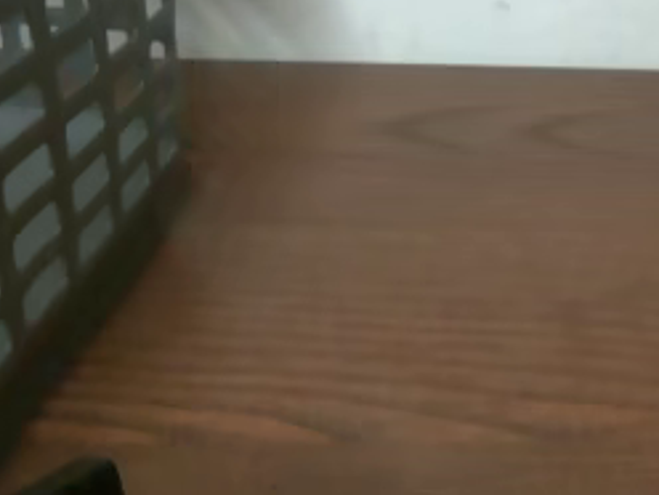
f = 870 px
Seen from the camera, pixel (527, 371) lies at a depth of 35.1 cm.
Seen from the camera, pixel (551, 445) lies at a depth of 31.8 cm.
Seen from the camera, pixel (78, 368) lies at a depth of 37.9 cm.
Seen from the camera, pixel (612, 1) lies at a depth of 55.7 cm.
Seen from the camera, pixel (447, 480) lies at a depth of 31.1 cm.
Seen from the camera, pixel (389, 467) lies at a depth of 31.9 cm.
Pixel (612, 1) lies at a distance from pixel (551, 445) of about 35.7 cm.
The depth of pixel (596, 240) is 42.1 cm.
